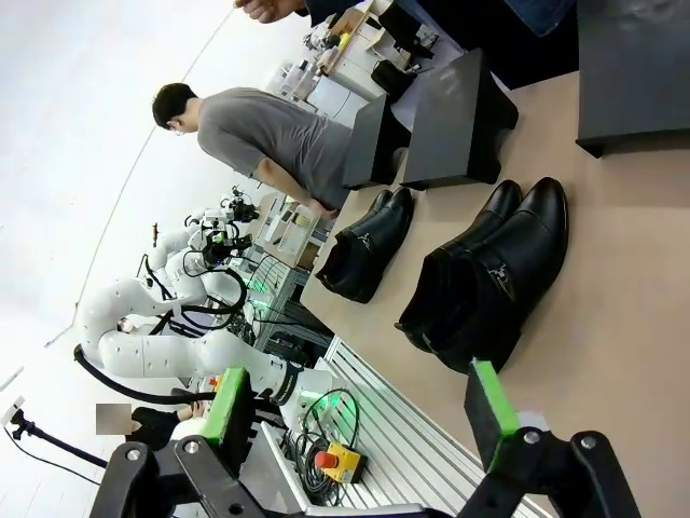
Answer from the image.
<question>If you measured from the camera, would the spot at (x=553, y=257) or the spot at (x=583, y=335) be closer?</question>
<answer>The spot at (x=583, y=335).</answer>
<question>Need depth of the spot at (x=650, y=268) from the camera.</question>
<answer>31.0 centimetres.</answer>
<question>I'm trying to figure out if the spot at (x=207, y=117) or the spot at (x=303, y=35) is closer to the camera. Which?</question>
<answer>The spot at (x=207, y=117).</answer>
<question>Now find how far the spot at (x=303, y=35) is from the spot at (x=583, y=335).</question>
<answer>381.7 centimetres.</answer>
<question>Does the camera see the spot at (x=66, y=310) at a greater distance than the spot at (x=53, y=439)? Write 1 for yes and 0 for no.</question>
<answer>1</answer>
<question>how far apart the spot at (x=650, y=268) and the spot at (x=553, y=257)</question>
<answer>12.5 centimetres.</answer>
